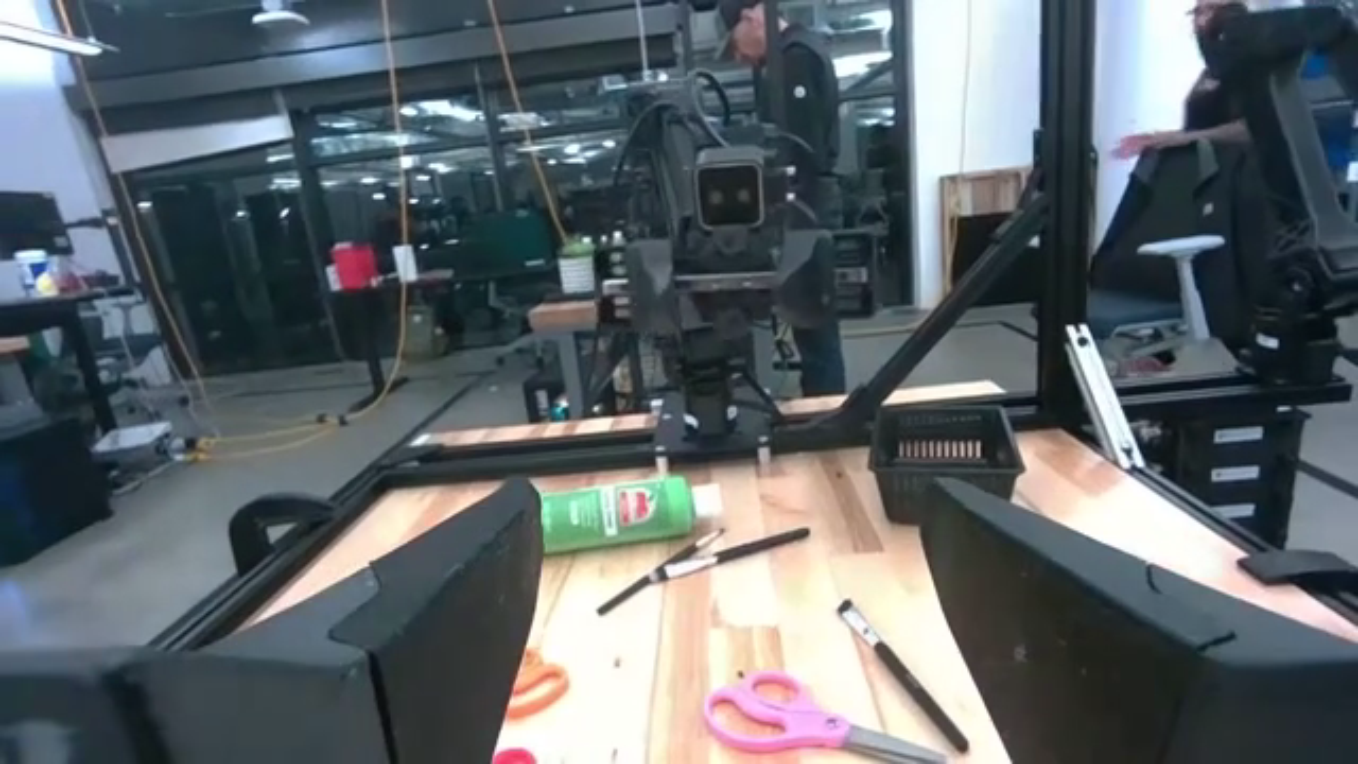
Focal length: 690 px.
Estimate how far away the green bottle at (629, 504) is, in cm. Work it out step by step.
True size: about 4.6 cm
Opposite edges: (627, 485), (634, 542)
Apparent size = sqrt((634 - 627)^2 + (542 - 485)^2) = 57 px
Distance from the camera = focal length * true size / apparent size = 690 * 4.6 / 57 = 55.7 cm
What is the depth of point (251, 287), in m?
4.001
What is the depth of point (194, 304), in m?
4.001
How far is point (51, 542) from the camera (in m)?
2.750
